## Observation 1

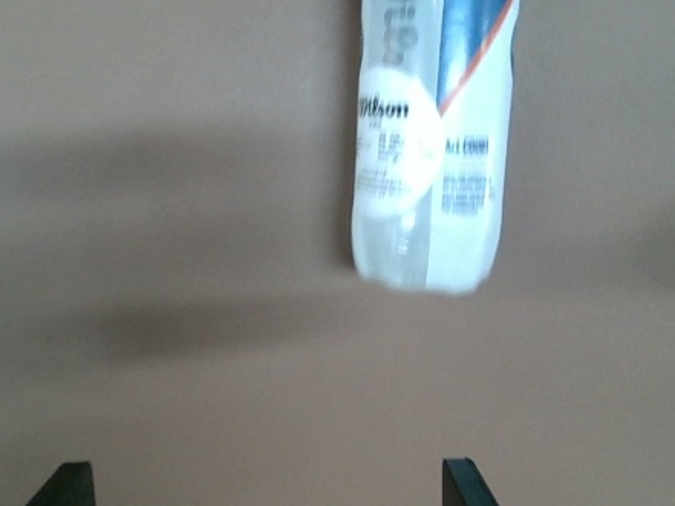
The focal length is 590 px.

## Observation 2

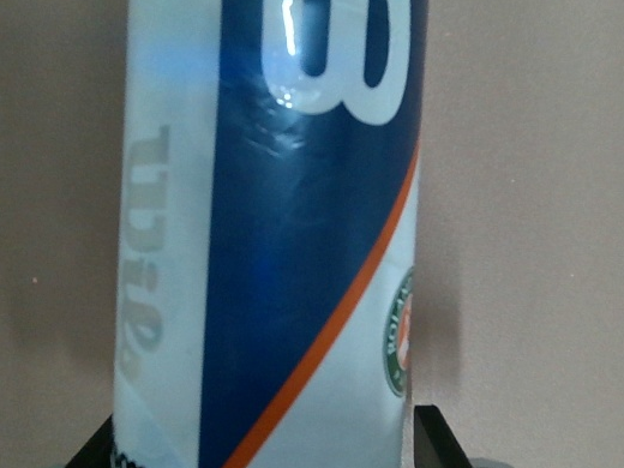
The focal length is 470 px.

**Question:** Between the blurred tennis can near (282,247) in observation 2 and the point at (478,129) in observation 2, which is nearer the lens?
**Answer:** The blurred tennis can near (282,247) in observation 2.

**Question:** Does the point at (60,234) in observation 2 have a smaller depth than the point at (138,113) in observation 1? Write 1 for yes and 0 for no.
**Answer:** 1

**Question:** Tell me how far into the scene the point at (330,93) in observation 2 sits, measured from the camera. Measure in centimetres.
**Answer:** About 9.0 cm.

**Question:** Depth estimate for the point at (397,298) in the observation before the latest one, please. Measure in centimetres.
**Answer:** About 34.8 cm.

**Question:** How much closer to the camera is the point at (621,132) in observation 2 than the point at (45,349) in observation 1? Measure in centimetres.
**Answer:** 16.9 cm.

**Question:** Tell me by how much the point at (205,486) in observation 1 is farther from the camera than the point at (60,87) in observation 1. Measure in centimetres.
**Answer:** About 6.2 cm.

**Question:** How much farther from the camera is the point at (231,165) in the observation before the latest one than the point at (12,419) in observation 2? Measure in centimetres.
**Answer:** 16.4 cm.

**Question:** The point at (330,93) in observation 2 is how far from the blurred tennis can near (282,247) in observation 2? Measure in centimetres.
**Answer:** About 3.1 cm.

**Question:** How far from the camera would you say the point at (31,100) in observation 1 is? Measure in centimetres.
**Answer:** About 29.9 cm.

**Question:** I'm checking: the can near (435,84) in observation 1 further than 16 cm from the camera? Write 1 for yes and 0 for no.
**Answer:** 1

